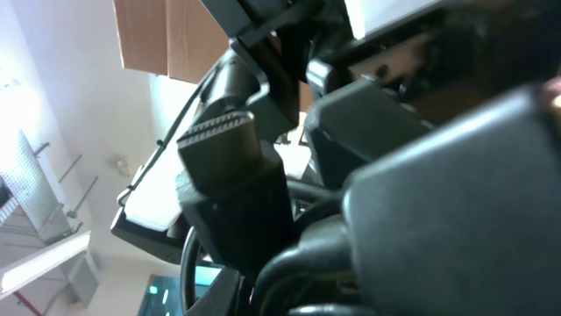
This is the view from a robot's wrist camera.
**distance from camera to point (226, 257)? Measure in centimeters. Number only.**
7.7

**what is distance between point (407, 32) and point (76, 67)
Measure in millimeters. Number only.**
3420

